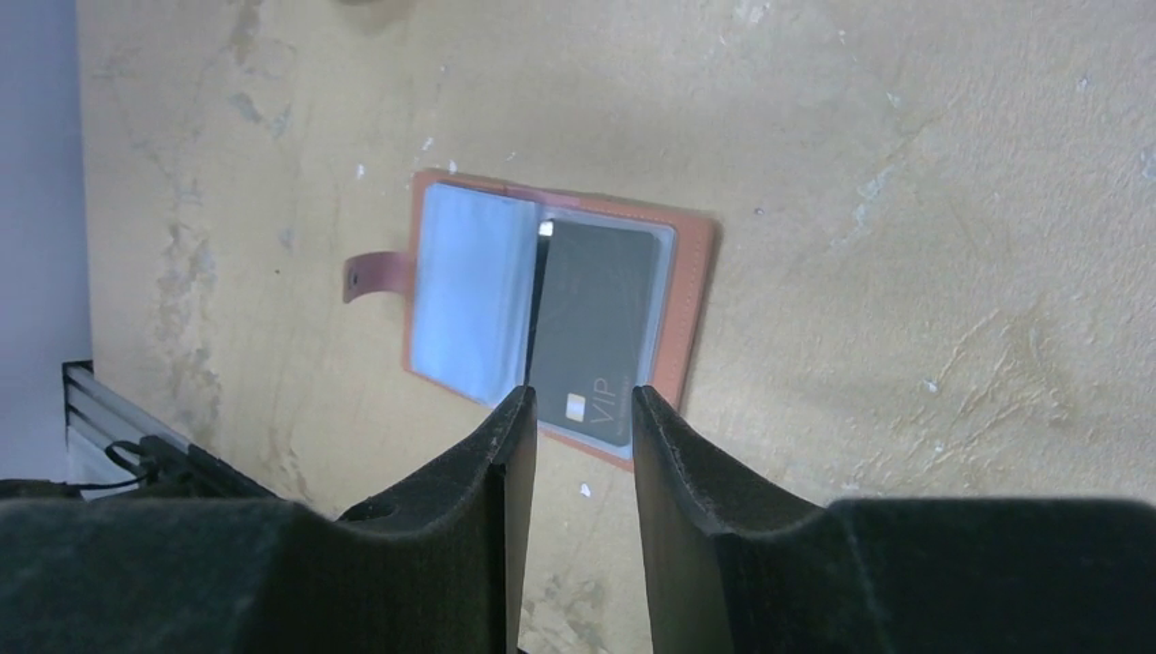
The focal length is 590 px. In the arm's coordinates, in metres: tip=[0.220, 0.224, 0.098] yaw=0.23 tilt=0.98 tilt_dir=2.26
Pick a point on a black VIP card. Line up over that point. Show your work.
Black VIP card: pixel (604, 258)
Spot straight below the gripper: (716, 365)
Gap right in the image ≈ -0.043 m
Gap up in the image ≈ 0.042 m
Image right, in the arm's axes = (cos(yaw), sin(yaw)) = (cos(0.23), sin(0.23)) = (0.974, 0.228)
Image up, in the arm's axes = (-sin(yaw), cos(yaw)) = (-0.228, 0.974)
Move = gap right * image right + gap up * image up = -0.043 * (0.974, 0.228) + 0.042 * (-0.228, 0.974) = (-0.051, 0.031) m
Goal = tip + move = (0.220, 0.224) + (-0.051, 0.031) = (0.169, 0.255) m
Length of the move = sqrt((-0.051)^2 + 0.031^2) = 0.060 m
Lined up before moving (within 0.02 m)? 0.060 >= 0.02, so no
